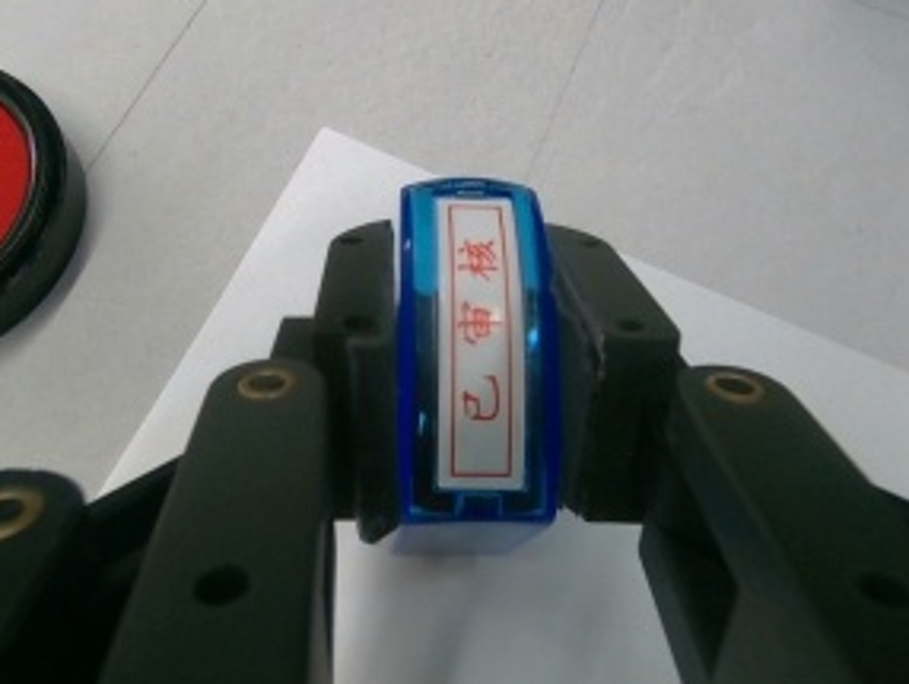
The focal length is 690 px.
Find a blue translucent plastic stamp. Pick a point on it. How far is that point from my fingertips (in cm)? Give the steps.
Where the fingertips would meet: at (446, 320), depth ≈ 10.8 cm
Blue translucent plastic stamp: at (478, 408), depth ≈ 9.0 cm
Forward = object depth - fingertip depth = 9.0 - 10.8 = -1.8 cm
Right of the fingertips ≈ 0.3 cm
Down from the fingertips ≈ 1.2 cm
Distance = √(forward² + right² + down²) = √((-1.8)² + 0.3² + 1.2²) = 2.2 cm
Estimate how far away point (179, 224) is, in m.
0.149
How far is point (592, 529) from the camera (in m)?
0.130
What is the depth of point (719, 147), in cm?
16.1
